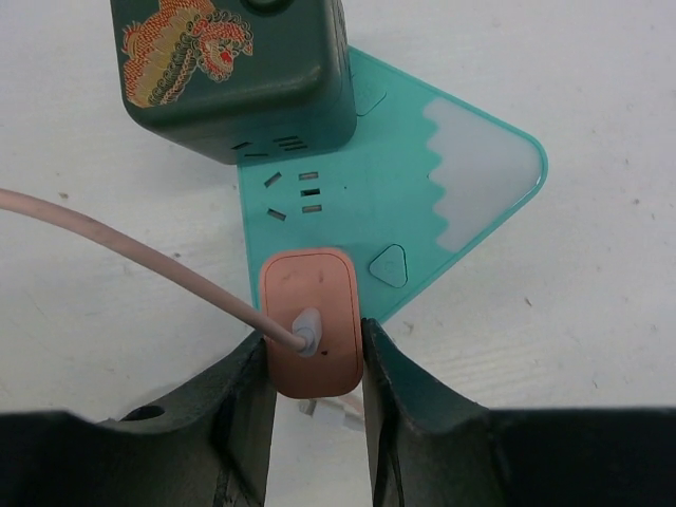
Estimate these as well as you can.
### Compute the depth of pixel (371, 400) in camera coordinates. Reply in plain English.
It's about 120 mm away.

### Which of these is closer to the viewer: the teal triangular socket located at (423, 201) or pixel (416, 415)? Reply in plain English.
Pixel (416, 415) is the nearer one.

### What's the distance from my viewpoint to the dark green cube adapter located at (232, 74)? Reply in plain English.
Roughly 90 mm from the viewpoint.

